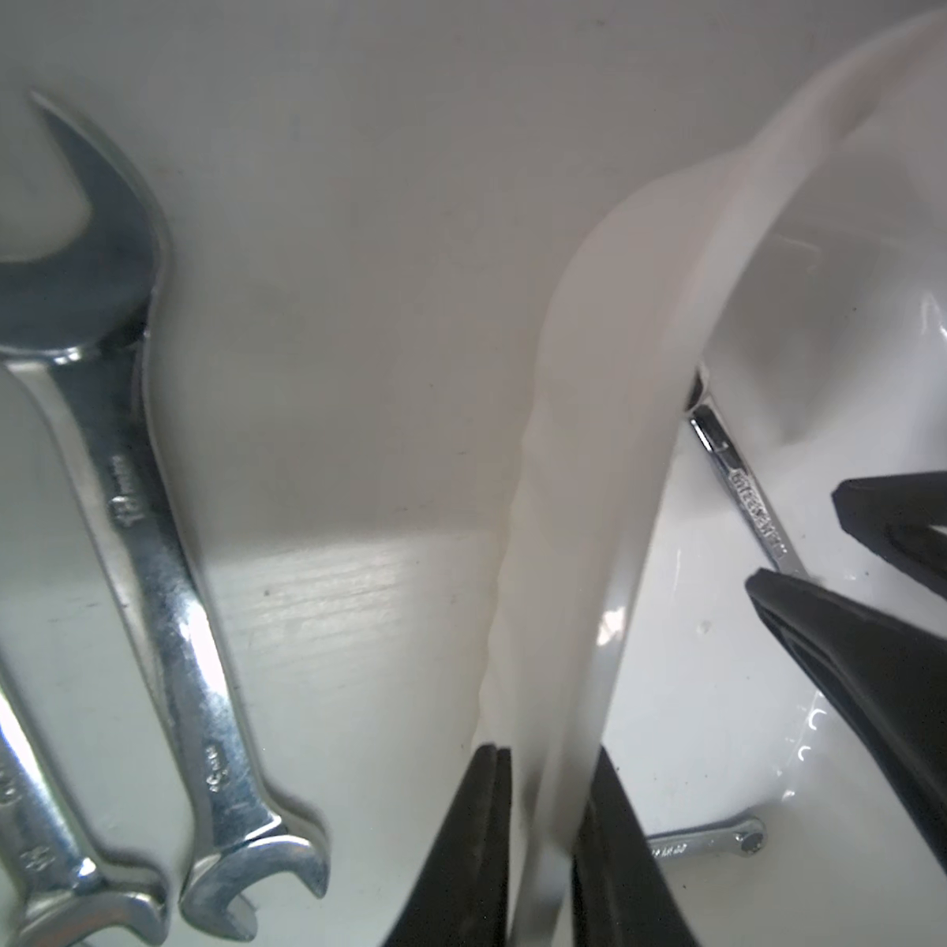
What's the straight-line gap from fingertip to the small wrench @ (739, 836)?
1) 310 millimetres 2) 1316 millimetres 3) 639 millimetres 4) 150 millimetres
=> 4)
